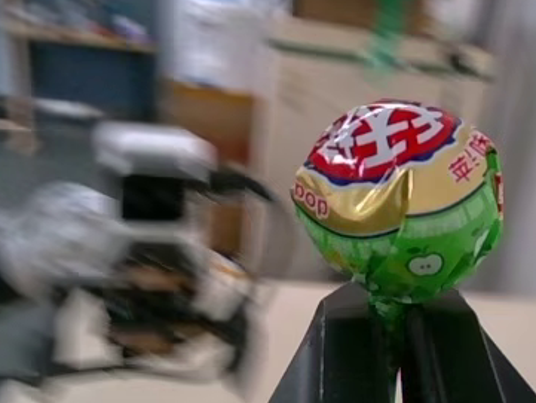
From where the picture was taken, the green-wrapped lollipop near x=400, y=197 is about 7.2 centimeters away.
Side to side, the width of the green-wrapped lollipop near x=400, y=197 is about 2.8 centimeters.
